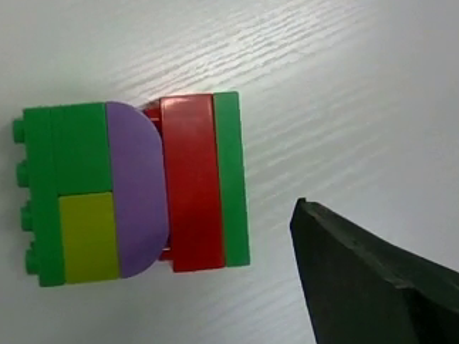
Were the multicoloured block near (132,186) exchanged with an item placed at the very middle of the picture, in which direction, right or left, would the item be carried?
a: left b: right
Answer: a
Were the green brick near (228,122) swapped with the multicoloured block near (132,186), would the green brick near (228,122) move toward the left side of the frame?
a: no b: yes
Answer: b
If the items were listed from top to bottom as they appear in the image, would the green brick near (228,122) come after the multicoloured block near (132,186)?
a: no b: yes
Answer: a
